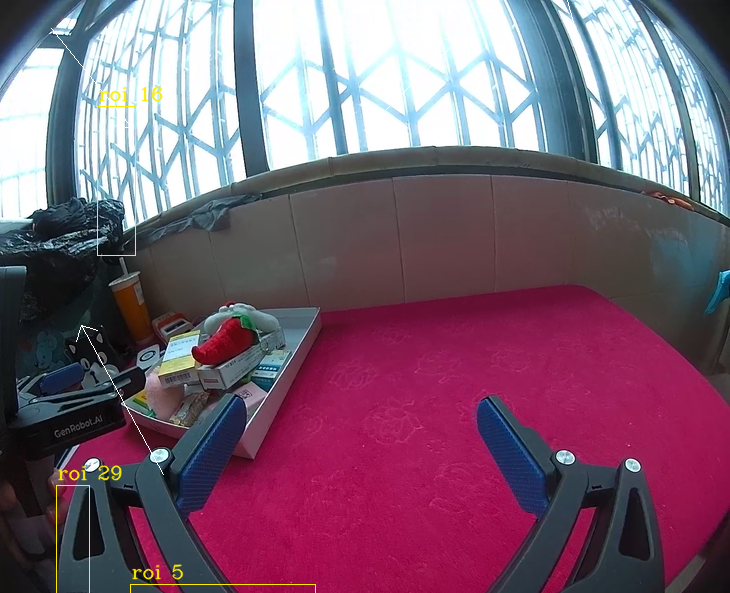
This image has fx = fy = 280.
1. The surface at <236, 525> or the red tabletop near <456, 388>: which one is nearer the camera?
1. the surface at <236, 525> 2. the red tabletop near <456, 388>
1
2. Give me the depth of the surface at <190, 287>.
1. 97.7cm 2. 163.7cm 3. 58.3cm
3
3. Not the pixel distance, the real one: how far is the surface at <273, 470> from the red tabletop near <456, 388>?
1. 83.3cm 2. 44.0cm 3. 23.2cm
3
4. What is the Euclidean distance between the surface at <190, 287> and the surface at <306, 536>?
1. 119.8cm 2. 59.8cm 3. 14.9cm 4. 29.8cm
2
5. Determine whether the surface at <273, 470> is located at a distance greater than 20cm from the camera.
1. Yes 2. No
1
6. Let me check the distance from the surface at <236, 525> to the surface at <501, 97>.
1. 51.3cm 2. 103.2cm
2
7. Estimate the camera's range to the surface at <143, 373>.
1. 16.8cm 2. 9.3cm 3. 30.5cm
1
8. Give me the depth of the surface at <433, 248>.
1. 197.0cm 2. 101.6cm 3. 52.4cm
3
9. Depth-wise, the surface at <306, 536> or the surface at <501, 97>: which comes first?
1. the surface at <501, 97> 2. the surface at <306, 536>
2
